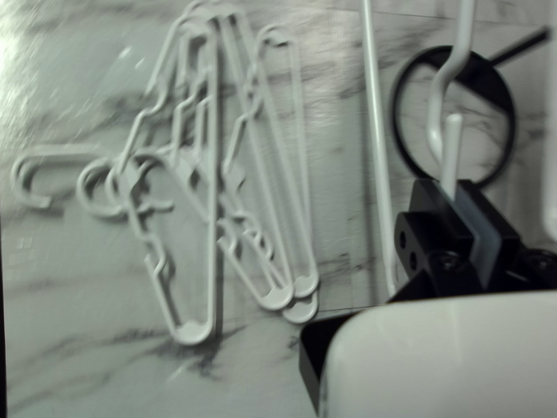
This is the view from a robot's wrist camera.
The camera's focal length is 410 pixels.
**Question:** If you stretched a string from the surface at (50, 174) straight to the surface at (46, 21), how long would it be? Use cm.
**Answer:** 13.9 centimeters

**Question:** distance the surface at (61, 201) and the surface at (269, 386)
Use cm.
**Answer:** 25.6 centimeters

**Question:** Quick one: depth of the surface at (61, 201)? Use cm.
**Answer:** 35.9 centimeters

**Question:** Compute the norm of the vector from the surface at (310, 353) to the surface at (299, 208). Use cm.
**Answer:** 31.7 centimeters

